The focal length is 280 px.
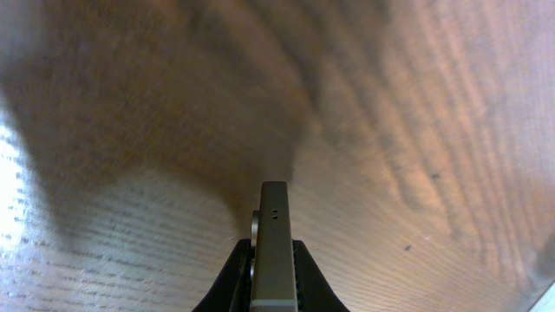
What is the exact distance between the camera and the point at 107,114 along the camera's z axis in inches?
2.88

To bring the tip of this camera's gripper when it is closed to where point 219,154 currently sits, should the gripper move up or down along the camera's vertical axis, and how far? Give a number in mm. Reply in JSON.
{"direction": "up", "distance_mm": 34}

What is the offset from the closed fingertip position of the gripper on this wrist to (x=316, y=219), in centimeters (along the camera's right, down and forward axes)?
(1.8, -0.5, 3.4)

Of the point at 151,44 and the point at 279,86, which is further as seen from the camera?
the point at 279,86

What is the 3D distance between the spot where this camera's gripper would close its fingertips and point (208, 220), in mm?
28

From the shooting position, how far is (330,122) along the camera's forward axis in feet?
0.357

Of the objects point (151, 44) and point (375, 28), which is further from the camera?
point (375, 28)

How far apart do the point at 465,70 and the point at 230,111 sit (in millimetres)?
117

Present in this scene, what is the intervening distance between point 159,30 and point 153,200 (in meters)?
0.050

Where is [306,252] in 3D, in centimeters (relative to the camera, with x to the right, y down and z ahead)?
(0.8, 2.9, 8.4)

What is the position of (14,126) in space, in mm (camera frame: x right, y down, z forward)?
(-62, -7, 65)

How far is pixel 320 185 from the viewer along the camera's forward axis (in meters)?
0.121

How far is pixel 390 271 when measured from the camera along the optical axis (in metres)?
0.186

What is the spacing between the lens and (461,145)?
0.161m

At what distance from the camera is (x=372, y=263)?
170mm

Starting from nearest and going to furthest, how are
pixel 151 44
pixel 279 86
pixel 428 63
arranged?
1. pixel 151 44
2. pixel 279 86
3. pixel 428 63

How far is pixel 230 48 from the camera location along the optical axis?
0.080 metres

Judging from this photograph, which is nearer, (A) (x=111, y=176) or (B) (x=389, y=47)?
(A) (x=111, y=176)

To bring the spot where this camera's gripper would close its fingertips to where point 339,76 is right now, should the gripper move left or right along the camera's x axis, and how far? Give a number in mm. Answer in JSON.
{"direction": "right", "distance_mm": 23}

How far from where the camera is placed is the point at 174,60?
7.5 cm

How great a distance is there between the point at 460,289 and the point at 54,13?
13.67 inches

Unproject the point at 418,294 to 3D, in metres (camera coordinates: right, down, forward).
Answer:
(0.112, 0.112, 0.227)

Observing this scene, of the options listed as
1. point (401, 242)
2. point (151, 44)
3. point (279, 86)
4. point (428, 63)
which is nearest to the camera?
point (151, 44)

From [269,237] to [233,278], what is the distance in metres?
0.015

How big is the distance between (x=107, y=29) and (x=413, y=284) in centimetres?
24.1

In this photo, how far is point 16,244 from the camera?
0.076 m

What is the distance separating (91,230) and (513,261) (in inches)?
16.31
